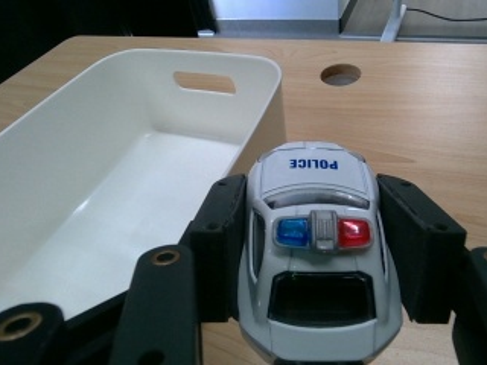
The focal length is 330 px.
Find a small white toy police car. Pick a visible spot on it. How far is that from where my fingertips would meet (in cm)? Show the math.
Where the fingertips would meet: pixel (308, 201), depth: about 11.2 cm
Small white toy police car: pixel (320, 303), depth: about 7.5 cm
Ahead = object depth - fingertip depth = 7.5 - 11.2 = -3.7 cm
Right of the fingertips: about 0.0 cm
Down from the fingertips: about 2.1 cm
Distance = sqrt(ahead^2 + right^2 + down^2) = sqrt((-3.7)^2 + 0.0^2 + 2.1^2) = 4.3 cm
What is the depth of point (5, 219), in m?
0.27
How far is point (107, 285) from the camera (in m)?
0.26
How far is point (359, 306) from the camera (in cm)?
7.3
